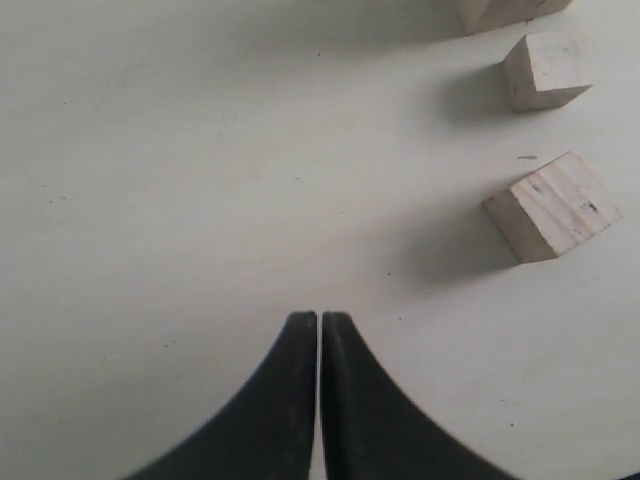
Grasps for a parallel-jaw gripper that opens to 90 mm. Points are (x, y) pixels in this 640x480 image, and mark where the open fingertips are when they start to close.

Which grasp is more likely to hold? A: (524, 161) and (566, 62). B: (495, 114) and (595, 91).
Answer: B

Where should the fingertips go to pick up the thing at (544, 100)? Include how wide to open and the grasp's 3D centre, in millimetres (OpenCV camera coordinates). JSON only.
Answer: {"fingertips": [[538, 28], [538, 132]], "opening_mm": 77, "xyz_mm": [155, -97, 350]}

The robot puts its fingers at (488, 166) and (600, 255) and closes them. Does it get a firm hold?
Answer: Yes

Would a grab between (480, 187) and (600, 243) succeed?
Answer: Yes

